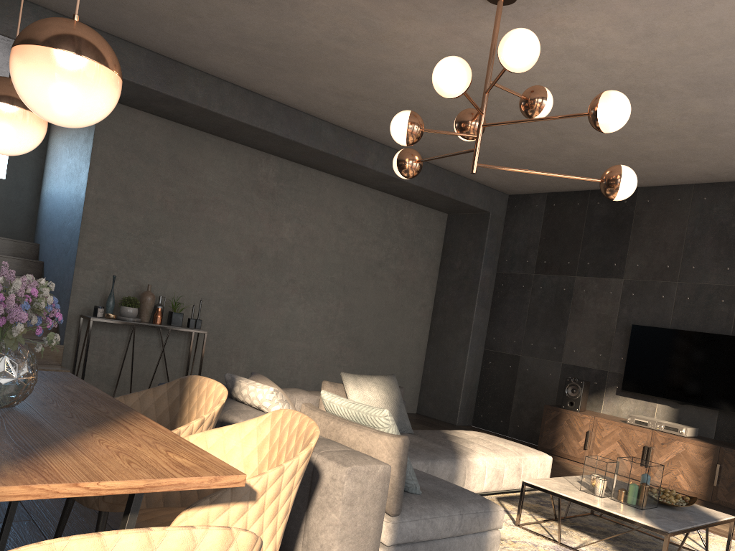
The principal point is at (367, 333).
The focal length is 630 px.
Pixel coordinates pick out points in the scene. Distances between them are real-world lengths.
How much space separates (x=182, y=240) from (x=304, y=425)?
4.72m

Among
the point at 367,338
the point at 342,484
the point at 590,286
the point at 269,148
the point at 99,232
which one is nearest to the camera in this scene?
the point at 342,484

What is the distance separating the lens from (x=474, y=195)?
25.7 feet

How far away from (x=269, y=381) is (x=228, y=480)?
2.71m

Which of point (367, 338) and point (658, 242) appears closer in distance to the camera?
point (658, 242)

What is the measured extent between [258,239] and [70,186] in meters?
1.87

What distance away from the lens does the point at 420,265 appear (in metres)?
8.40

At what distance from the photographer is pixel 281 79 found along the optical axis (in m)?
5.35

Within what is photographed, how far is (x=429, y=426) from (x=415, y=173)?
170 inches

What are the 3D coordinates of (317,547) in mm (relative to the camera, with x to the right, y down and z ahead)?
(-205, 879, 2600)

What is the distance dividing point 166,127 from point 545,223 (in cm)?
449

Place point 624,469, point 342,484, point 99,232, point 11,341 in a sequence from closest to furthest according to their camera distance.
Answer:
point 11,341
point 342,484
point 624,469
point 99,232

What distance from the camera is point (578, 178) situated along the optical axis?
11.3ft

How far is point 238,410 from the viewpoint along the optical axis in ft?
11.0

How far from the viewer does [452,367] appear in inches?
326

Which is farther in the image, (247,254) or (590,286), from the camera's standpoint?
(590,286)

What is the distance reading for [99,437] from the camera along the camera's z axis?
5.32ft

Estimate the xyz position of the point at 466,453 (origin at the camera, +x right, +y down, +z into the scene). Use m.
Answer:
(0.70, 0.84, 4.45)

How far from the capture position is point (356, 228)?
7.64 meters

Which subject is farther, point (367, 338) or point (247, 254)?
point (367, 338)

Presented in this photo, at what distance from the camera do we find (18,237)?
22.4 ft

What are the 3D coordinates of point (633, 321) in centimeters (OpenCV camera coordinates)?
(285, -13, 680)

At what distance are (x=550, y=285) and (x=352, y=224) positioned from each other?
8.17ft
